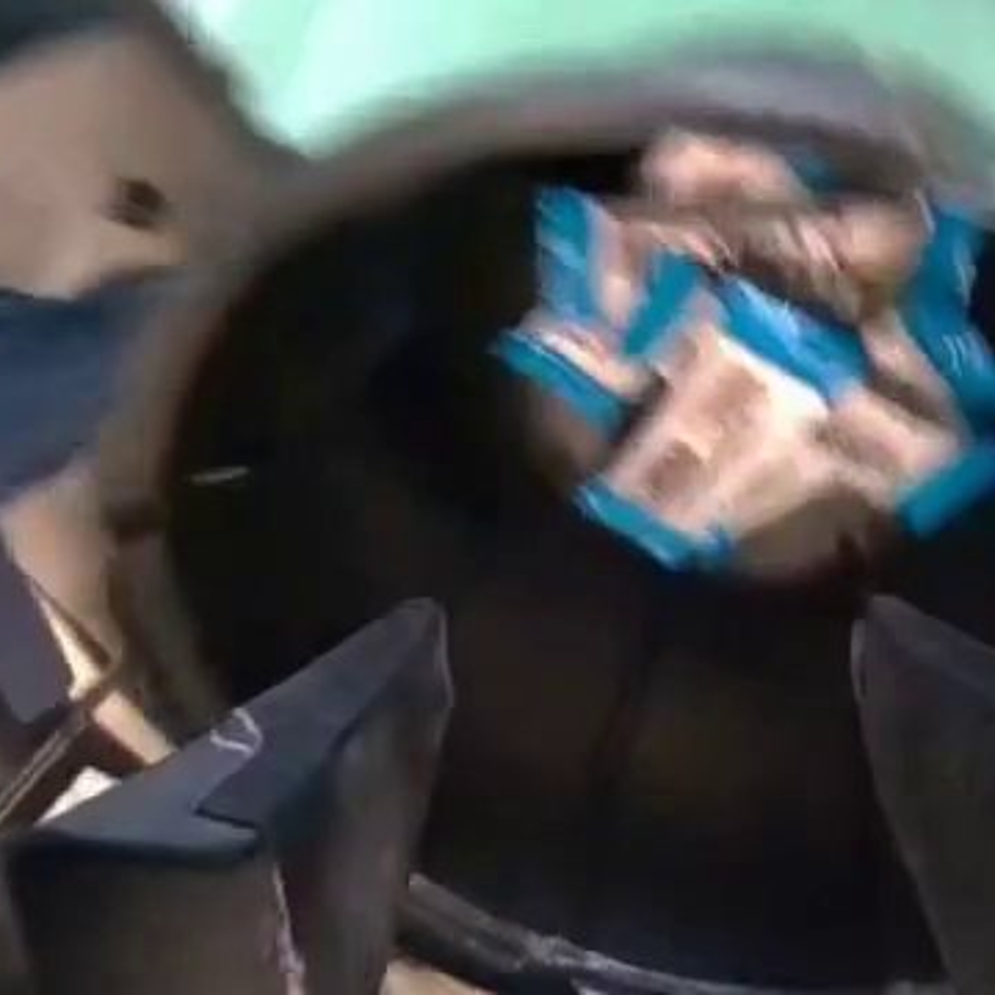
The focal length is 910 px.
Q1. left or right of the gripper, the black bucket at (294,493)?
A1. left

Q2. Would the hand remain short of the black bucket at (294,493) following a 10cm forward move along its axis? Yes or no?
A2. no

